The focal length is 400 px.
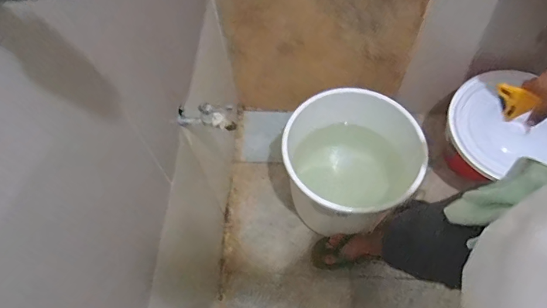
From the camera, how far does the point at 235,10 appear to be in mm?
1149

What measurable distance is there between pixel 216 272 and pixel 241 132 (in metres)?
0.517

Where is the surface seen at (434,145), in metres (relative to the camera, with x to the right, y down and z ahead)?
(0.578, -0.030, 1.424)

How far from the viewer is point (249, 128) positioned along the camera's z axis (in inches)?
59.15

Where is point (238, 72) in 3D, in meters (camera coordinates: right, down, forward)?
(-0.121, -0.284, 1.380)

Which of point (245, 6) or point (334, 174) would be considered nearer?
point (245, 6)

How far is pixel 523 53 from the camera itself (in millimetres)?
1171

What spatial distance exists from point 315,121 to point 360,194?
0.297 meters

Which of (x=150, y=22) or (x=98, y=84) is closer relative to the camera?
(x=98, y=84)

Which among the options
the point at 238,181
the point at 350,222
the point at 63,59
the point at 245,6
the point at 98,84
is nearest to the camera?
the point at 63,59

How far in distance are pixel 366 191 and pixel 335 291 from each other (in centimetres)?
35.5

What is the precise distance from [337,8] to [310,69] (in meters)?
0.263

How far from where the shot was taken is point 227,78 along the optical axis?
139.6cm

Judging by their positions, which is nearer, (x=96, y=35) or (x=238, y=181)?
(x=96, y=35)

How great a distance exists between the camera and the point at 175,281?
1231 millimetres

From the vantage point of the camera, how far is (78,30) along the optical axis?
1.007m

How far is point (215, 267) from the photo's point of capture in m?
1.279

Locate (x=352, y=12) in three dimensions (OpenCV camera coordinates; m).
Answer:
(0.224, -0.405, 1.133)

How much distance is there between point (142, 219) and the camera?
0.693 meters

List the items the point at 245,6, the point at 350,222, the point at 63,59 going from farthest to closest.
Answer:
1. the point at 350,222
2. the point at 245,6
3. the point at 63,59

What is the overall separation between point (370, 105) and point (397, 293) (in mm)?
576

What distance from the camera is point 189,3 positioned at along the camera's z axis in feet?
3.633

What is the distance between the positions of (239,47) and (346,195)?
0.617m
